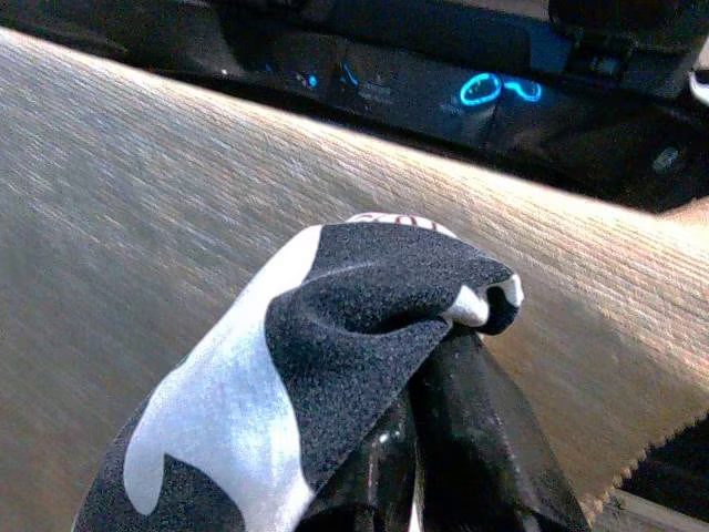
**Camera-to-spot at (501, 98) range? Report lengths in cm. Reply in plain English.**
47.4 cm.

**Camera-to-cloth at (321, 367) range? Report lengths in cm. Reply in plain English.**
6.0 cm.

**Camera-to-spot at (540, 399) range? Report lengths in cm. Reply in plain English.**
9.1 cm.

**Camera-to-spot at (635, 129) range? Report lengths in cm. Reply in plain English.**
39.6 cm.

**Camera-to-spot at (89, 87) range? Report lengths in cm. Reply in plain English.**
12.7 cm.

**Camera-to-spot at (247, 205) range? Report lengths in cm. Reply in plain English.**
11.2 cm.

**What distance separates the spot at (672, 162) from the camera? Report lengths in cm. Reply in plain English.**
Looks like 35.3 cm.

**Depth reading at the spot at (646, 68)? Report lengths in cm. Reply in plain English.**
About 38.5 cm.

